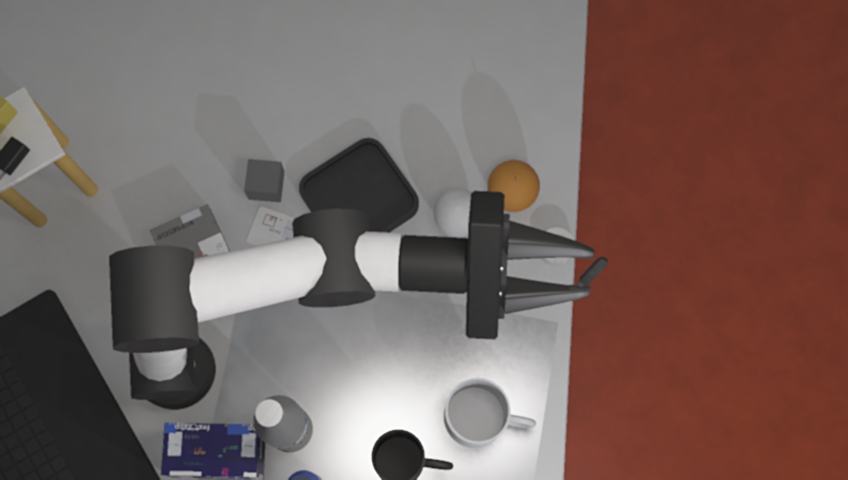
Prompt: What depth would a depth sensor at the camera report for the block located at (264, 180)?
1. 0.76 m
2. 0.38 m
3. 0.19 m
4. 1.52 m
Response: 4. 1.52 m

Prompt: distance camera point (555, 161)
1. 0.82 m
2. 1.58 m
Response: 2. 1.58 m

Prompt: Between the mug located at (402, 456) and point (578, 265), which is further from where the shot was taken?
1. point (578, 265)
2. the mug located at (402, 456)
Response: 1. point (578, 265)

